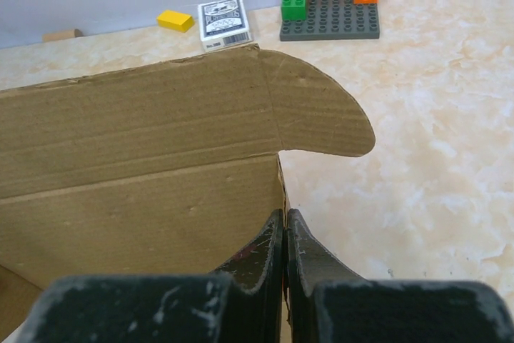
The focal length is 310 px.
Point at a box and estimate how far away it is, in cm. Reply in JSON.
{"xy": [222, 14], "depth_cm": 42.6}
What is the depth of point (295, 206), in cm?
27.7
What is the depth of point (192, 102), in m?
0.116
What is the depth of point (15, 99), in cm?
10.9
